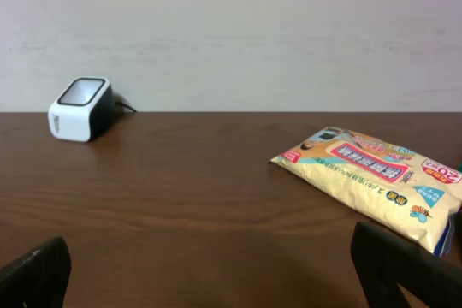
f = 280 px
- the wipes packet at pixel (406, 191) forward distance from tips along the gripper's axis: 19.2cm
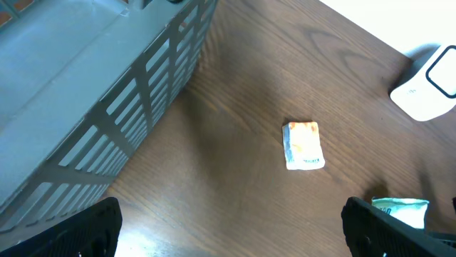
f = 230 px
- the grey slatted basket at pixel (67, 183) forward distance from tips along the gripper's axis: 5.1cm
